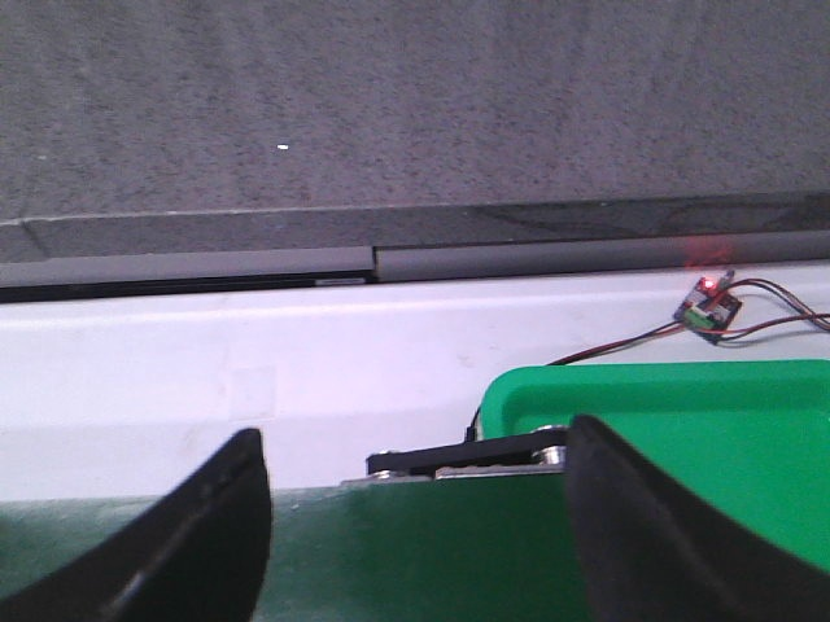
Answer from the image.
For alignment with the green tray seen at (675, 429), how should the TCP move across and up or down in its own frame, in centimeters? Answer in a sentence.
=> To line the gripper up with the green tray seen at (675, 429) in its own frame, it should move 17.1 centimeters right and 15.9 centimeters down.
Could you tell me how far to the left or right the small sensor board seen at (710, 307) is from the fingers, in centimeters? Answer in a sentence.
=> Lining my fingers up with the small sensor board seen at (710, 307) takes a sideways move of 21.9 centimeters right.
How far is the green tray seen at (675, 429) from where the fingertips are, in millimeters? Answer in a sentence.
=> Measured from the fingertips, the green tray seen at (675, 429) is 352 millimeters away.
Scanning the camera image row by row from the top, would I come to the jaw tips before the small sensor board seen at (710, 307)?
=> No.
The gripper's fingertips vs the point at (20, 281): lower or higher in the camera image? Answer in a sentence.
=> In the camera image, the gripper's fingertips appear lower than the point at (20, 281).
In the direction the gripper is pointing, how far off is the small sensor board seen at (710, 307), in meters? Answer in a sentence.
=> Projected onto the approach axis, the distance from the fingertips to the small sensor board seen at (710, 307) comes to 0.338 meters.
